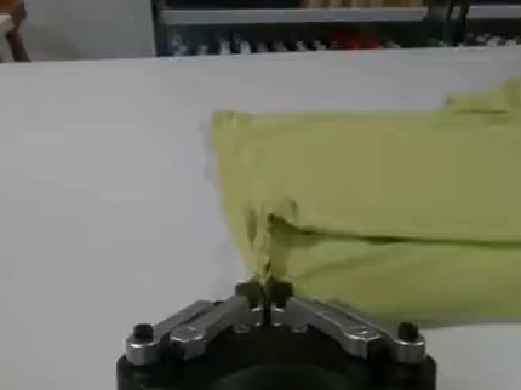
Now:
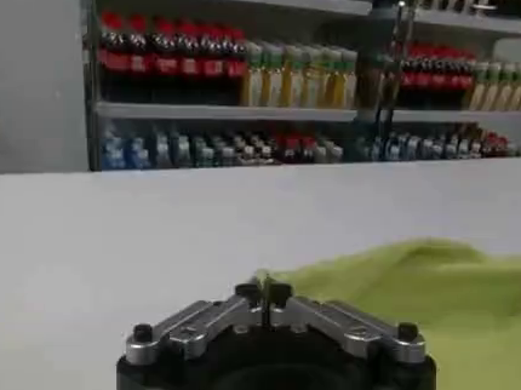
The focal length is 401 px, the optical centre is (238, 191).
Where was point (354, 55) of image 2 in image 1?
out of view
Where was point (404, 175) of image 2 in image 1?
[443, 58]
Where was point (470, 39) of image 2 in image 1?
out of view
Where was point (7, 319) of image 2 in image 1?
[94, 143]
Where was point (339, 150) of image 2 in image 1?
hidden
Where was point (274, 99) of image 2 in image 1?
[336, 0]
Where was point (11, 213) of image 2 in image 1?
[93, 86]
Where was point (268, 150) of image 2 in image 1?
hidden
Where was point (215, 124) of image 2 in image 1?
[276, 29]
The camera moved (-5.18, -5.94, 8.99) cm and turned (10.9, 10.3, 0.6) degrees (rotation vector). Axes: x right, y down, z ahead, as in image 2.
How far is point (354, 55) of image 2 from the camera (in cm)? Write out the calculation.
In image 1: out of view, so can't triangulate
Depth by eye ≈ 138.0 cm
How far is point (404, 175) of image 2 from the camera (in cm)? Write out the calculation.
In image 1: (443, 58)
Lens distortion: small
Without the rotation = (443, 58) rotated by (-10.9, -10.3, -0.6) degrees = (352, 143)
Disparity in x = 352 - 404 = -52 px
Pixels from centre = 352 - 238 = 114 px
Depth = (focal length · move right - pixels from centre · move ahead) / disparity = (401 · (-5.18) - 114 · 8.99) / (-52) = (-2077.18 - 1024.86) / (-52) = -3102.04 / (-52) = 59.7 cm
